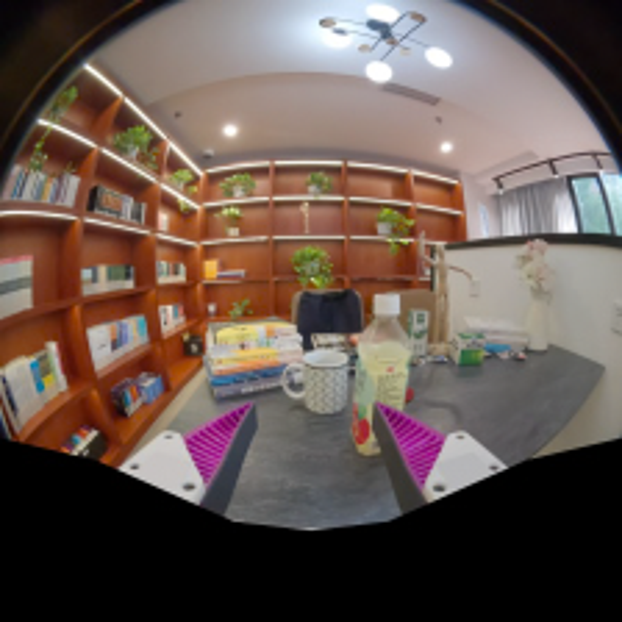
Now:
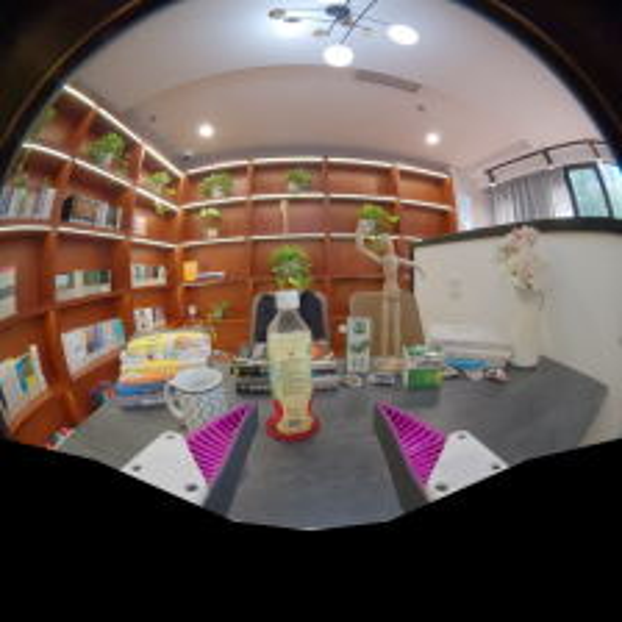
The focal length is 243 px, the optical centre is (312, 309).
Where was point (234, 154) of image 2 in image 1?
[255, 155]
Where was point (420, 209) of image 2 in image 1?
[433, 213]
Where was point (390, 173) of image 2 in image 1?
[405, 178]
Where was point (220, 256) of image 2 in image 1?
[241, 255]
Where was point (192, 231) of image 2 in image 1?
[212, 230]
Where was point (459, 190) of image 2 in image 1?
[470, 196]
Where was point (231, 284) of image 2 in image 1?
[253, 283]
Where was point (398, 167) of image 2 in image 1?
[412, 173]
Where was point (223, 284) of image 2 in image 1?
[244, 282]
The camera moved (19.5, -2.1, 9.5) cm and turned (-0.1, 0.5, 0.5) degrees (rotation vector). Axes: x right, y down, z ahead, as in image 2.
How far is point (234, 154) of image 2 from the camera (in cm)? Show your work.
In image 1: (255, 155)
Lens distortion: too large to triangulate
Depth: about 226.3 cm
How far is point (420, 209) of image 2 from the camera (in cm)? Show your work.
In image 1: (433, 213)
Lens distortion: too large to triangulate
Depth: about 264.1 cm
